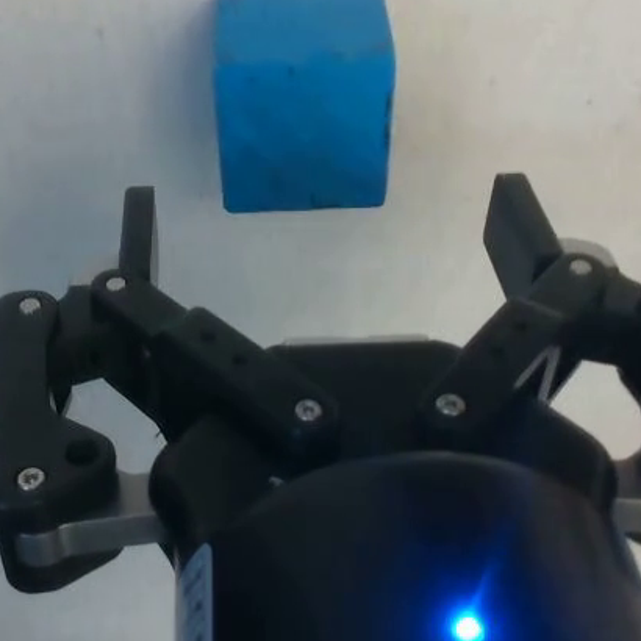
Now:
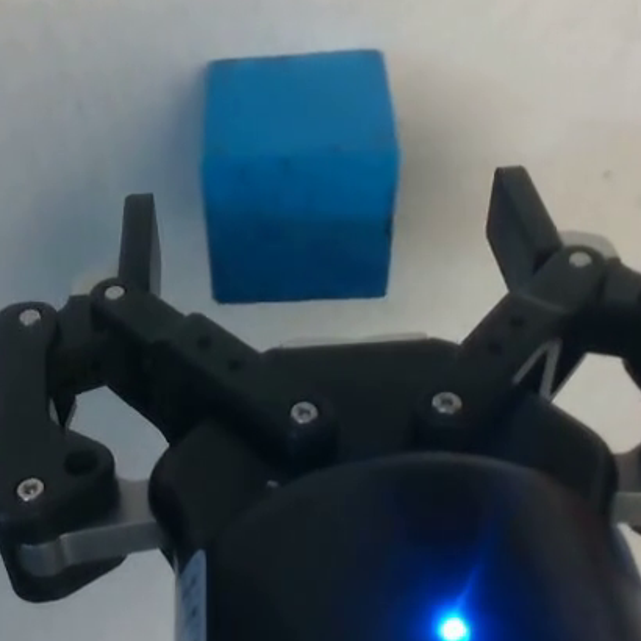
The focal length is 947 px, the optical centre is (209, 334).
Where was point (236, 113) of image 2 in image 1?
[246, 31]
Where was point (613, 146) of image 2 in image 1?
[594, 76]
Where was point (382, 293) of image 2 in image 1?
[380, 202]
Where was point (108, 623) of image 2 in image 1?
[114, 561]
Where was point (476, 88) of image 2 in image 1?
[467, 18]
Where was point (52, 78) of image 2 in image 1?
[73, 7]
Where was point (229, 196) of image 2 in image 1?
[238, 105]
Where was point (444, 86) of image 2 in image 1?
[438, 16]
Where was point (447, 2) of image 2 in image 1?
out of view
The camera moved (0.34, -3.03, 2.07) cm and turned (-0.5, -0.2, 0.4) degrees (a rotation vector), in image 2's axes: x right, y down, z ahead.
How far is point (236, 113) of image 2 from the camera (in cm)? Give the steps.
Match in image 1: (246, 31)
Lens distortion: small
With the camera's turn undone = (246, 31) rotated by (0.5, 0.2, -0.4) degrees = (247, 22)
Parallax in y = 22 - 113 = -91 px
Pixels from centre = 22 - 334 = -312 px
Depth = (focal length * move down - pixels from centre * move ahead) / parallax = (947 * (-3.03) - (-312) * 2.07) / (-91) = (-2869.41 - (-645.84)) / (-91) = -2223.57 / (-91) = 24.4 cm
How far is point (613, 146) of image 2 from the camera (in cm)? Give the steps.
Match in image 1: (594, 76)
Lens distortion: small
With the camera's turn undone = (594, 76) rotated by (0.5, 0.2, -0.4) degrees = (597, 64)
Parallax in y = 64 - 146 = -82 px
Pixels from centre = 64 - 334 = -270 px
Depth = (focal length * move down - pixels from centre * move ahead) / parallax = (947 * (-3.03) - (-270) * 2.07) / (-82) = (-2869.41 - (-558.9)) / (-82) = -2310.51 / (-82) = 28.2 cm
